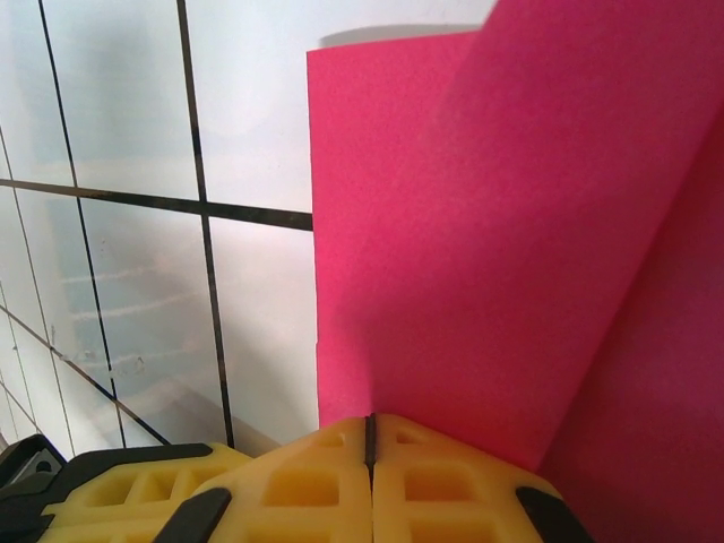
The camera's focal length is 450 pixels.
Which one is more in the foreground, the point at (560, 417) or the point at (238, 97)?
point at (560, 417)

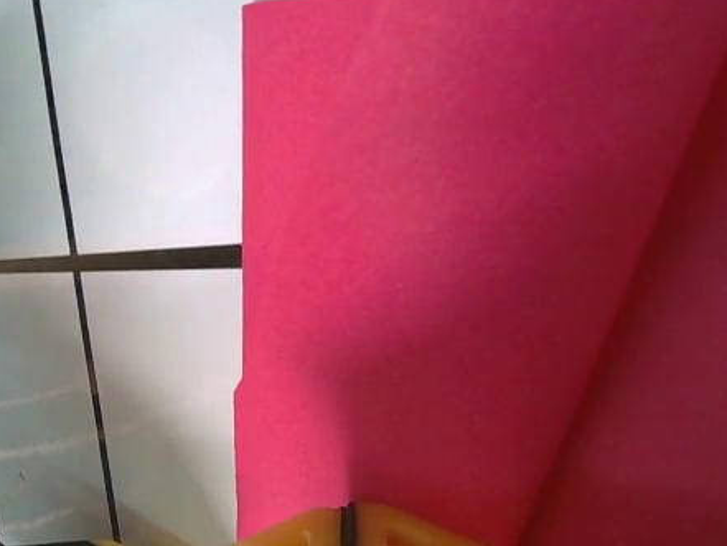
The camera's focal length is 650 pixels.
Which one is more in the foreground, the point at (76, 111) or the point at (487, 287)?
point at (487, 287)

